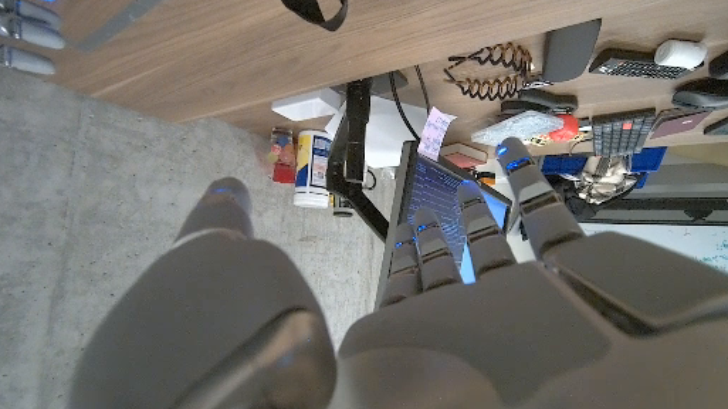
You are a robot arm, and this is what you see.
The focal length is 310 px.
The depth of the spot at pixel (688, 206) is 131.1 centimetres.
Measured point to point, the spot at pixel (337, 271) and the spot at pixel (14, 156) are 104.5 centimetres apart.
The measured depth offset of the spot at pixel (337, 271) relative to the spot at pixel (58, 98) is 77.1 centimetres.
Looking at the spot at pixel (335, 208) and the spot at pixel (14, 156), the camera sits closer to the spot at pixel (14, 156).
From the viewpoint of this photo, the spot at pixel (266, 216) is 111.2 centimetres away.
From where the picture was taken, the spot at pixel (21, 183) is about 63.3 centimetres away.
